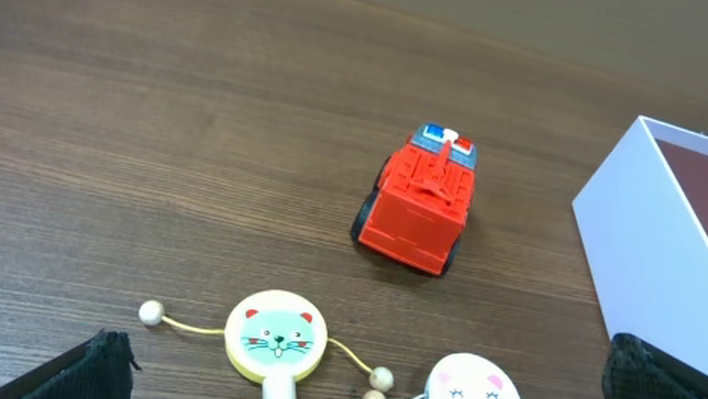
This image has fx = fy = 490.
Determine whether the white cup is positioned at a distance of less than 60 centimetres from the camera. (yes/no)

I don't see the white cup anywhere in the frame.

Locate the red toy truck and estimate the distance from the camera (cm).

x=419, y=205, 25.2 centimetres

